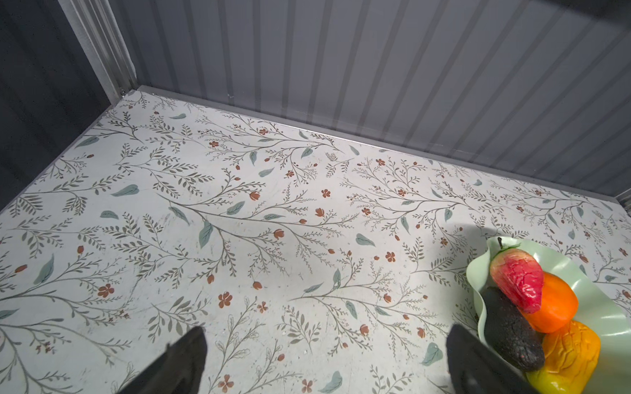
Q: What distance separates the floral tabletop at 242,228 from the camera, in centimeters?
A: Around 35.2 centimeters.
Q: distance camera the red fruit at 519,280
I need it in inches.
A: Its depth is about 11.1 inches.
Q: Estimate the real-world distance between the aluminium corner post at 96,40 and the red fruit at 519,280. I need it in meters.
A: 0.737 meters
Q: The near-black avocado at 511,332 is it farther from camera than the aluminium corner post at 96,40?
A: No
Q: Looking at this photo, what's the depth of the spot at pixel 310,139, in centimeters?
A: 48.7 centimeters or so.
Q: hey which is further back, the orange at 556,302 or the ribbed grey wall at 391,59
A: The ribbed grey wall is more distant.
